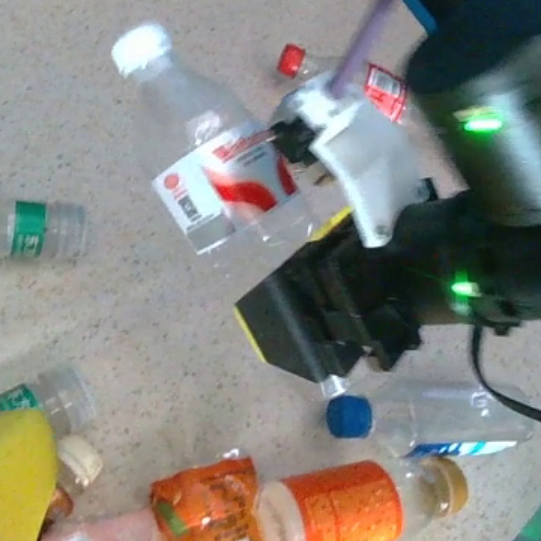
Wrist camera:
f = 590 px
distance camera to the orange label located at (x=350, y=507) = 14.2 inches
end effector centering move for the orange label located at (x=350, y=507) = Right 0.9 inches, down 9.7 inches
measured fingertip distance to the blue cap located at (x=350, y=411) = 13.5 inches
